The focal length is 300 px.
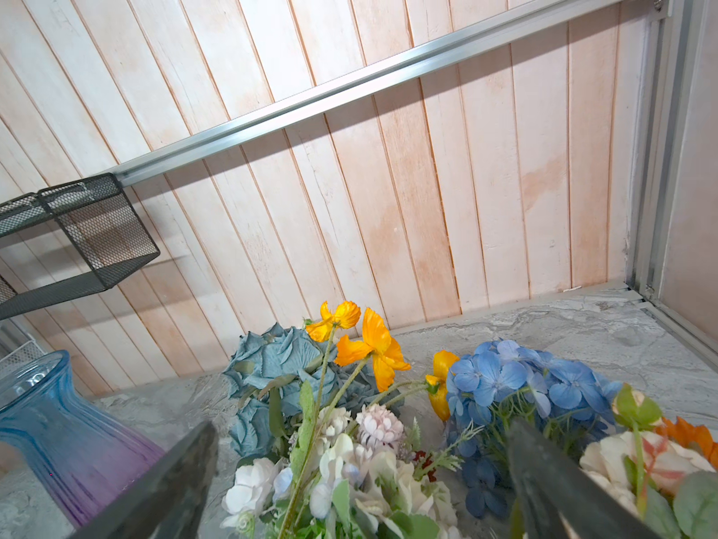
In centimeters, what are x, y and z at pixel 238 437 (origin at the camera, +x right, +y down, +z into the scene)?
(-12.5, 16.2, 31.4)

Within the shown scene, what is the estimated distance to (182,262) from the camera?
562 mm

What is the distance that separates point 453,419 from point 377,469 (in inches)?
5.50

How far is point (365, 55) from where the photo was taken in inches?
15.77

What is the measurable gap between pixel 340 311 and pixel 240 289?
0.337m

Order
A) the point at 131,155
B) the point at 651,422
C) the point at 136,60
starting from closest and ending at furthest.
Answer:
the point at 651,422 → the point at 136,60 → the point at 131,155

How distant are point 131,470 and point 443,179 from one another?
0.558 metres

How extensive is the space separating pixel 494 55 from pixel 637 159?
24.4cm

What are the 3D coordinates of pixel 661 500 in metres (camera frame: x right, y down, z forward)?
(0.188, 0.134, 0.189)

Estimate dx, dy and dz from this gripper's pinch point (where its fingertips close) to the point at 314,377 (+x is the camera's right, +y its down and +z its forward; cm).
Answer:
(-4.4, 5.4, 21.3)

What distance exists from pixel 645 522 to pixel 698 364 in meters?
0.259

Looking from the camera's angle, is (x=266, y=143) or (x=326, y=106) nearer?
(x=326, y=106)

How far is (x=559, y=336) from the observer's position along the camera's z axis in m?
0.426

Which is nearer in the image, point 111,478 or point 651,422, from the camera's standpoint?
point 651,422

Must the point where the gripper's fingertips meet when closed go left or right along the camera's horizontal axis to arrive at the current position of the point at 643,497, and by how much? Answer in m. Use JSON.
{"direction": "right", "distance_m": 0.180}

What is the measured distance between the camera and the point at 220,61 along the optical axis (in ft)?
1.374

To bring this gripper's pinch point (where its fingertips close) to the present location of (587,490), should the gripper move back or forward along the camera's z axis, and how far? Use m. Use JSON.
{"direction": "back", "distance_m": 0.028}

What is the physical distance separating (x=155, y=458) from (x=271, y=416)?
0.247 m

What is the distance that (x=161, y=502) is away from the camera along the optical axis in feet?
0.215

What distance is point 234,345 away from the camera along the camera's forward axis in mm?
634

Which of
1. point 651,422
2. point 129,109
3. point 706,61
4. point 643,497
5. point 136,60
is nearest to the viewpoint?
point 643,497

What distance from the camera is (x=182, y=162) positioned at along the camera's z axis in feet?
1.424

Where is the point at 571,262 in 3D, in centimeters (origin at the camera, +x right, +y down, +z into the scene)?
(35.5, -1.2, 50.2)

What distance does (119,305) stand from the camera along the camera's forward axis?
613 millimetres

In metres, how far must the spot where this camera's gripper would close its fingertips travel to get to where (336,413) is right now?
0.189

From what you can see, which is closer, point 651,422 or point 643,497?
point 643,497

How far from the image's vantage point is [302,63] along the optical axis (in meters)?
0.412
